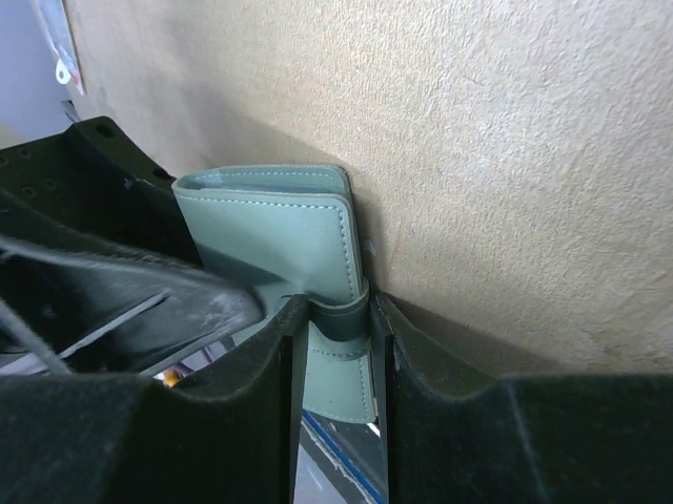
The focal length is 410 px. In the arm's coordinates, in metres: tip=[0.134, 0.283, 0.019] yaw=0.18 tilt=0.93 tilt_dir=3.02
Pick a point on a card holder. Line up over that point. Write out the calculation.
Card holder: pixel (271, 228)
Spot straight below the gripper: (340, 301)
Offset right in the picture ≈ -0.021 m
Offset up in the picture ≈ 0.026 m
Picture right, in the arm's axes = (cos(yaw), sin(yaw)) = (cos(0.18), sin(0.18)) = (0.984, 0.179)
Picture up, in the arm's axes = (-sin(yaw), cos(yaw)) = (-0.179, 0.984)
Move = offset right · picture right + offset up · picture up = -0.021 · (0.984, 0.179) + 0.026 · (-0.179, 0.984) = (-0.025, 0.022) m
Target = tip + move = (0.134, 0.283) + (-0.025, 0.022) = (0.109, 0.305) m
Distance to move = √((-0.025)² + 0.022²) = 0.033 m
Lined up before moving (within 0.02 m)? 0.033 ≥ 0.02, so no
